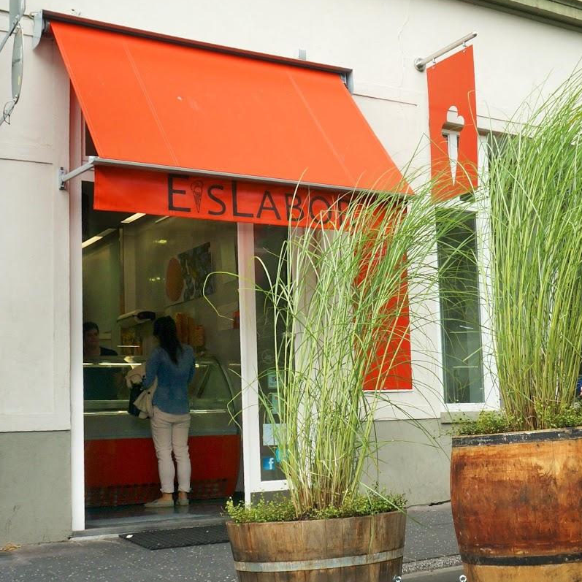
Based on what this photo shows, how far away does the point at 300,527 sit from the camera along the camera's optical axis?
4324 mm

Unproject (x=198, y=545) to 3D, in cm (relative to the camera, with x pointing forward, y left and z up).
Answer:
(690, 64, -176)

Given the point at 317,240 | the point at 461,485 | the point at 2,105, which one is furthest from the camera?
the point at 2,105

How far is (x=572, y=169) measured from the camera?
4347mm

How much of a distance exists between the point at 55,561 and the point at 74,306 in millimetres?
1898

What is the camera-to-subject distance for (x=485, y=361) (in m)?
4.99

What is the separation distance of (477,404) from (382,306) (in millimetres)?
4733

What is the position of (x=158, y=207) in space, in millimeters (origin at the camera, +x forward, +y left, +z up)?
(6724, 887, 559)

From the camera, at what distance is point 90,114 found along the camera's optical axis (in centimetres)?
673

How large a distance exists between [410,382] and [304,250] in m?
0.97

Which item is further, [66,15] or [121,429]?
[121,429]

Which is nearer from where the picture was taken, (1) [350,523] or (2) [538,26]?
(1) [350,523]

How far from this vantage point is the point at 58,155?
7.33 meters

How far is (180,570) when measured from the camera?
238 inches

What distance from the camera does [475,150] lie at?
8.60m

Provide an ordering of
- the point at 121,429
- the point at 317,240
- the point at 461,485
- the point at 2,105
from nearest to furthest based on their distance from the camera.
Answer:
the point at 461,485 < the point at 317,240 < the point at 2,105 < the point at 121,429

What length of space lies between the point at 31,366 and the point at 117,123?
70.9 inches

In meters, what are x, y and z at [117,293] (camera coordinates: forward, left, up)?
(12.72, 2.20, -0.03)

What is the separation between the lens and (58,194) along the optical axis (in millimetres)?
7271

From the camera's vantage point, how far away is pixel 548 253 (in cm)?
434

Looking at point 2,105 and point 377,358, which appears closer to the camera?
point 377,358

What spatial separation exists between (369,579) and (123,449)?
5078 millimetres

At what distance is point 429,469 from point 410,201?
4402 millimetres
